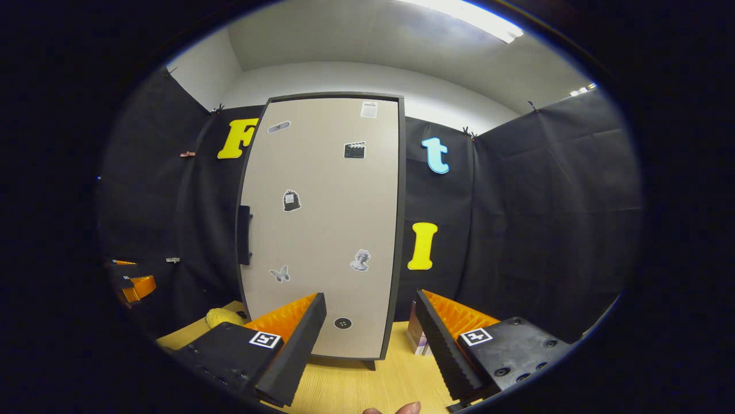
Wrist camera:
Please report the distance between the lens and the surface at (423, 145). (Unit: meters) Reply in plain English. The surface at (423, 145) has a depth from the camera of 1.08 meters.
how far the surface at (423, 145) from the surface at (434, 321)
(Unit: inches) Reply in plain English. The estimated distance from the surface at (434, 321) to the surface at (423, 145) is 46 inches.
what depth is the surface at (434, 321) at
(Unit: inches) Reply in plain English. The surface at (434, 321) appears at a camera distance of 4 inches.
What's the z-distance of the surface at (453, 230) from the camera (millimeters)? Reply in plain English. The surface at (453, 230) sits 1074 millimeters from the camera.
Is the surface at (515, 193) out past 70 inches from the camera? no
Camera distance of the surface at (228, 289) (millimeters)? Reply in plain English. From the lens, the surface at (228, 289) is about 748 millimeters away.
